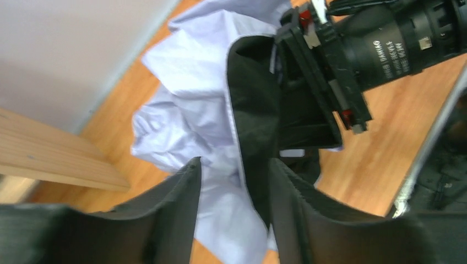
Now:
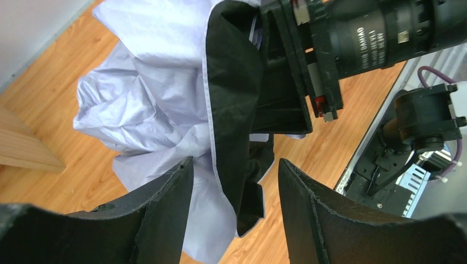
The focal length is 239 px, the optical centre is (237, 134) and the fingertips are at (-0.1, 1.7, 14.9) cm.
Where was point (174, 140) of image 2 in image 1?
[213, 160]
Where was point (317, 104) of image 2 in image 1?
[346, 117]
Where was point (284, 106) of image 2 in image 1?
[311, 122]
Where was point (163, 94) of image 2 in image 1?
[198, 122]
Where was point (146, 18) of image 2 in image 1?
[181, 60]
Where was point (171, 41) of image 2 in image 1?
[200, 77]
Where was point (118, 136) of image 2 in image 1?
[165, 159]
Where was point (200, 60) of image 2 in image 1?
[223, 91]
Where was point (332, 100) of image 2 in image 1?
[358, 113]
